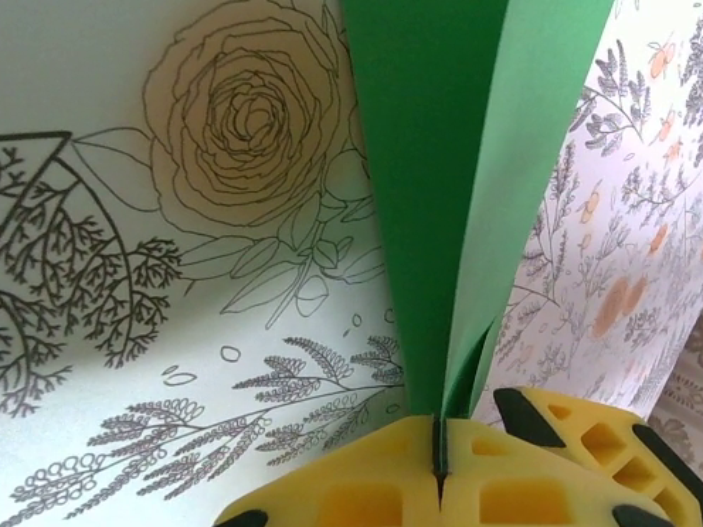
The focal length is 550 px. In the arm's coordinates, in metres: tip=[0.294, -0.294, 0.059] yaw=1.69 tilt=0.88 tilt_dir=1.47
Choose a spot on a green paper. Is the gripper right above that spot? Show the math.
Green paper: at (472, 58)
Going straight down, the gripper lands at: (280, 331)
Gap right in the picture ≈ 0.038 m
Gap up in the picture ≈ 0.052 m
Picture right, in the arm's axes = (cos(yaw), sin(yaw)) = (cos(1.69), sin(1.69)) = (-0.119, 0.993)
Picture up, in the arm's axes = (-sin(yaw), cos(yaw)) = (-0.993, -0.119)
Move = gap right · picture right + gap up · picture up = 0.038 · (-0.119, 0.993) + 0.052 · (-0.993, -0.119) = (-0.056, 0.032) m
Goal = tip + move = (0.294, -0.294) + (-0.056, 0.032) = (0.238, -0.262) m
Length of the move = √((-0.056)² + 0.032²) = 0.064 m
Lined up (within 0.02 m)? 0.064 ≥ 0.02, so no
